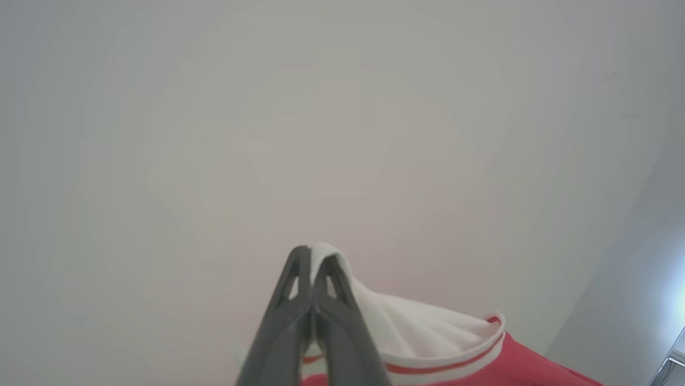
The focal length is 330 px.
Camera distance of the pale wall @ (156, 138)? Roughly 21.9 centimeters.
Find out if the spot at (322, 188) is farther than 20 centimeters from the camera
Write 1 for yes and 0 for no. 1
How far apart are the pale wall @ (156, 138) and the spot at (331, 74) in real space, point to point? 13.5 centimeters or so.
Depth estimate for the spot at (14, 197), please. 19.4 centimeters, roughly.
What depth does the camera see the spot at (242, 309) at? Maybe 26.5 centimeters.
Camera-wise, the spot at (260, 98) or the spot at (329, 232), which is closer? The spot at (260, 98), it seems.
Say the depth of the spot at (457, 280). About 36.1 centimeters from the camera.
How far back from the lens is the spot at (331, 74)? It's roughly 25.7 centimeters from the lens.
